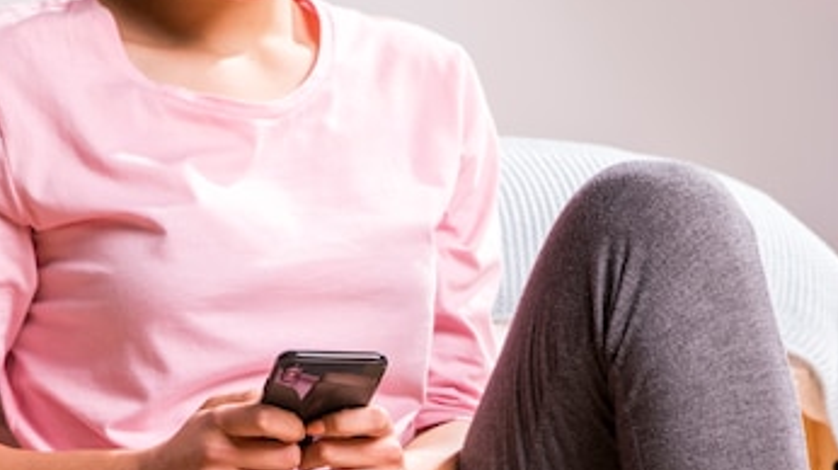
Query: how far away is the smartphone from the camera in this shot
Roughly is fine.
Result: 219 centimeters.
